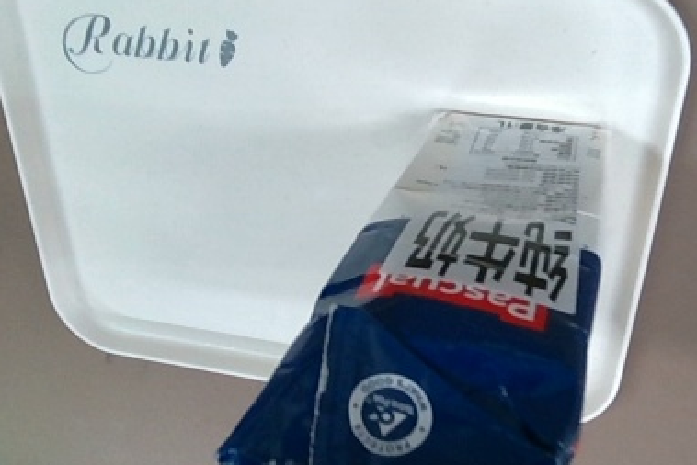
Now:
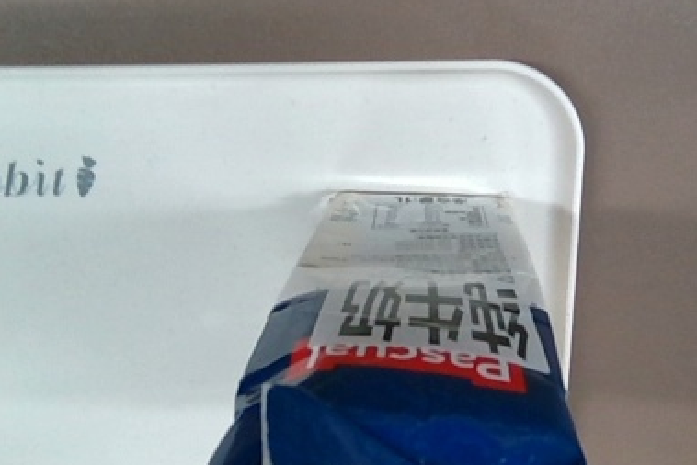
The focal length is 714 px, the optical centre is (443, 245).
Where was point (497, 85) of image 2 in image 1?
[614, 2]
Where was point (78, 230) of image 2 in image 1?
[216, 97]
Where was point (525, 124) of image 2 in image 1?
[635, 42]
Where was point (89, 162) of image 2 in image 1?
[231, 36]
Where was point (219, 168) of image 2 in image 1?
[345, 53]
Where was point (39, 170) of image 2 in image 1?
[189, 38]
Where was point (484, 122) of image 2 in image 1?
[596, 36]
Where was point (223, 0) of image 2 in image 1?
out of view
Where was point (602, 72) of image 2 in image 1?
out of view
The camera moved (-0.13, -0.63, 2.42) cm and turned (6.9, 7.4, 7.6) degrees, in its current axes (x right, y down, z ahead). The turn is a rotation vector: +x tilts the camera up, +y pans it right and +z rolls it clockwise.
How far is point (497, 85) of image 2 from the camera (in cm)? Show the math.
Same point in image 1: (614, 2)
Lens distortion: small
With the camera's turn undone = (614, 2) rotated by (-6.9, -7.4, -7.6) degrees = (489, 85)
Parallax in x = 489 - 497 = -8 px, too small to triangulate
Estimated depth: about 26.2 cm
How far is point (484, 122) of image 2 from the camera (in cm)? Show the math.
Same point in image 1: (596, 36)
Lens distortion: small
With the camera's turn undone = (596, 36) rotated by (-6.9, -7.4, -7.6) degrees = (477, 118)
Parallax in x = 477 - 484 = -7 px, too small to triangulate
Estimated depth: about 26.7 cm
